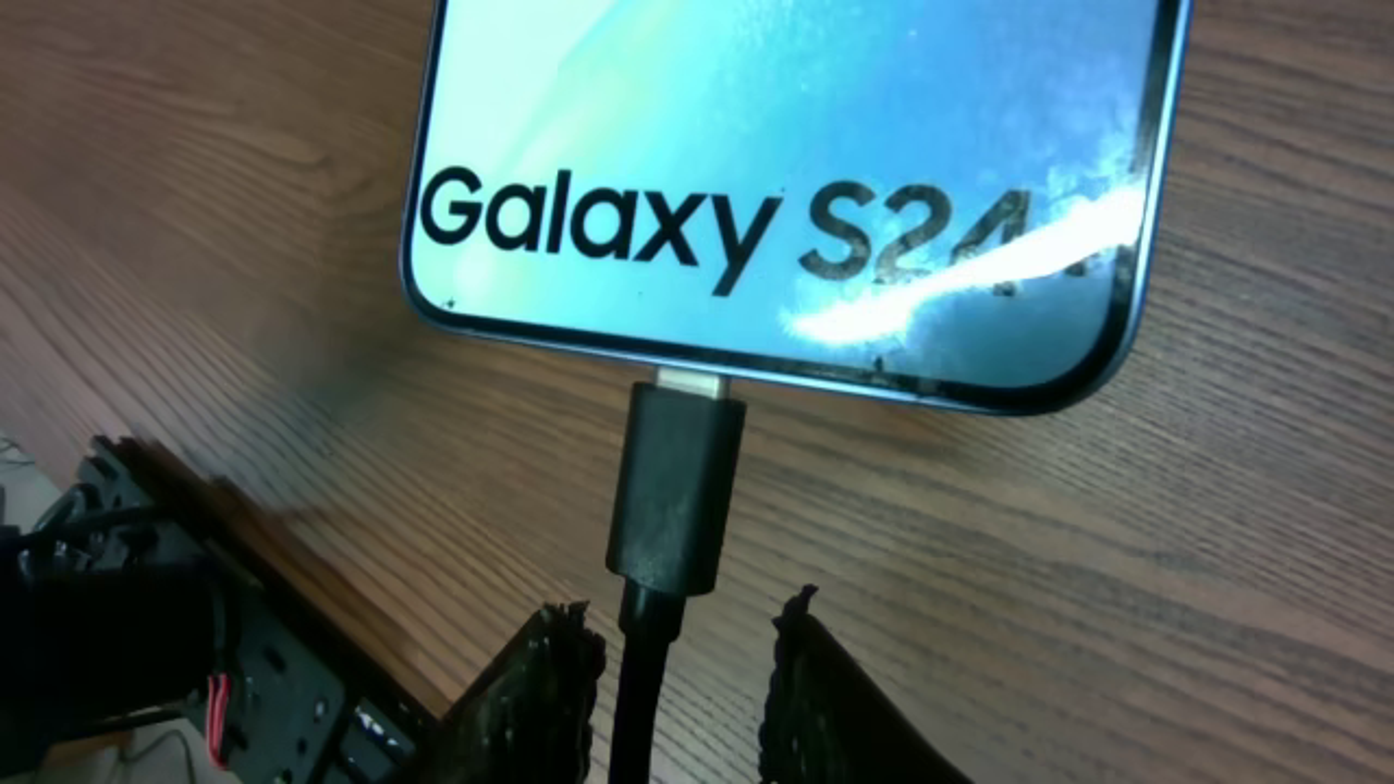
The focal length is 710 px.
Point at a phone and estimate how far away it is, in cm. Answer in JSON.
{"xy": [811, 192], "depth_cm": 6.6}
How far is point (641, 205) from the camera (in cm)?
7.1
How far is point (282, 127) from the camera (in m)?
0.41
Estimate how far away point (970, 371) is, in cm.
6.2
